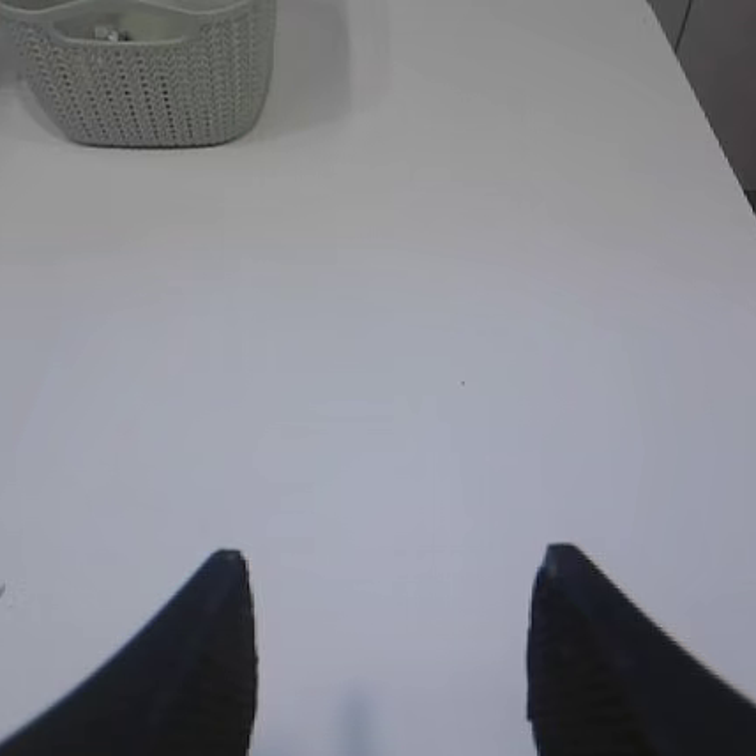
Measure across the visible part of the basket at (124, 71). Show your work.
Physical size ≈ 13.6 cm
Edge pixels: (25, 74), (269, 74)
Size in the image = 269 - 25 = 244 px
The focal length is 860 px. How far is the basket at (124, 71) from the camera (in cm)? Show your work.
Distance from the camera = focal length × physical size / size in the image = 860 × 13.6 / 244 = 47.9 cm
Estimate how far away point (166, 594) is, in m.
0.35
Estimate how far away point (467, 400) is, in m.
0.42
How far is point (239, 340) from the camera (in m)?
0.44
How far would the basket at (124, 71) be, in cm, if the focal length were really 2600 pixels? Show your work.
Distance from the camera = focal length × physical size / size in the image = 2600 × 13.6 / 244 = 144.9 cm
